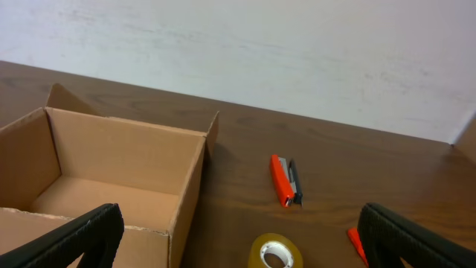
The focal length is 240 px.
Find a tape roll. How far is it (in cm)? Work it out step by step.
Position in the image: (271, 243)
Edge pixels: (251, 250), (298, 250)
Size in the image = 298 - 251 = 47 px
True size ≈ 5.2 cm
Distance = focal length × true size / size in the image = 240 × 5.2 / 47 = 26.6 cm
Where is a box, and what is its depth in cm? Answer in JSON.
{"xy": [85, 160], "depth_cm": 30.9}
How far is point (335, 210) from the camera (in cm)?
35.2
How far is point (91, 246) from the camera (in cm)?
7.1
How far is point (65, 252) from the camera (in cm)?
6.1
